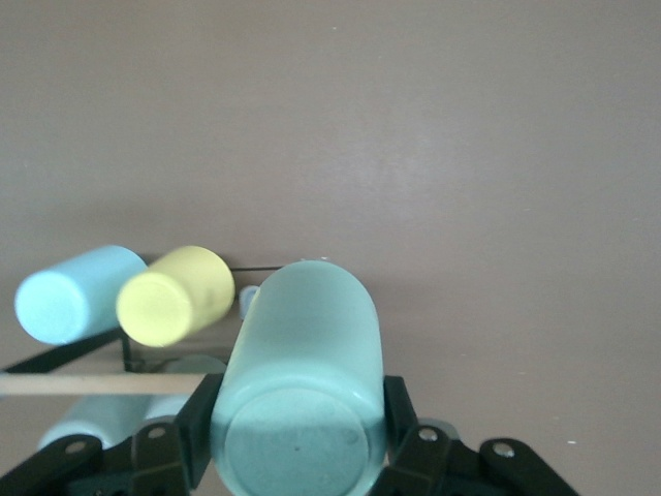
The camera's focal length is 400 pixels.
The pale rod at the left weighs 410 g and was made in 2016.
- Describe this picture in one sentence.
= A black gripper is around a mint-coloured cup, with a blue cup, a yellow cup and other pale blue-green cups lying nearby on a plain greyish-brown surface.
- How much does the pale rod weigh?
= The pale rod weighs 410 g.
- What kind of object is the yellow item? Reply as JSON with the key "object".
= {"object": "cup"}
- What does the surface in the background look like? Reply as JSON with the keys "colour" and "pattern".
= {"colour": "greyish brown", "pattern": "plain"}
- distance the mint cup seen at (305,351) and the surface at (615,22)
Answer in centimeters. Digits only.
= 49.8
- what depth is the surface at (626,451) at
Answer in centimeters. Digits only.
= 44.9
